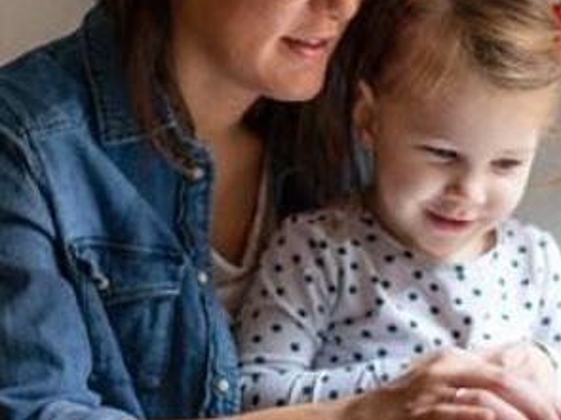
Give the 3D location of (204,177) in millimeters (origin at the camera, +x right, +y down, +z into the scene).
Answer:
(-62, -27, 1376)

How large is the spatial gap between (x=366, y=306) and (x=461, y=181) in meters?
0.14

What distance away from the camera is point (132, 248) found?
4.38ft

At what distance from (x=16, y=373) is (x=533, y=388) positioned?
373 mm

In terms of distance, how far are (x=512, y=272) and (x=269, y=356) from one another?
0.24m

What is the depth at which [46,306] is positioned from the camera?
1.23 m

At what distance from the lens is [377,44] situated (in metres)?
1.44

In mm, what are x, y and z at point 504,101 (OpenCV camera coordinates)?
(184, -89, 1377)

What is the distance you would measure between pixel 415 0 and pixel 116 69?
0.27 metres

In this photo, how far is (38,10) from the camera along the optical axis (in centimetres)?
169

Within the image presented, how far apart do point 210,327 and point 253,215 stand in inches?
6.7

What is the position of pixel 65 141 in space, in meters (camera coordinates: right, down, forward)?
(-0.17, -0.05, 1.30)

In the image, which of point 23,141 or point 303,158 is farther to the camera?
point 303,158

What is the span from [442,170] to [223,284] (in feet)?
0.72

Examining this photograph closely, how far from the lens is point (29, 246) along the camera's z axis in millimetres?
1245

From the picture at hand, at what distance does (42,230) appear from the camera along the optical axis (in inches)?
49.7

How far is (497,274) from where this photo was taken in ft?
4.81

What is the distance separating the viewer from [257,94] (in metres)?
1.41

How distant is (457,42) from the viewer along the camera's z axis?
138 cm
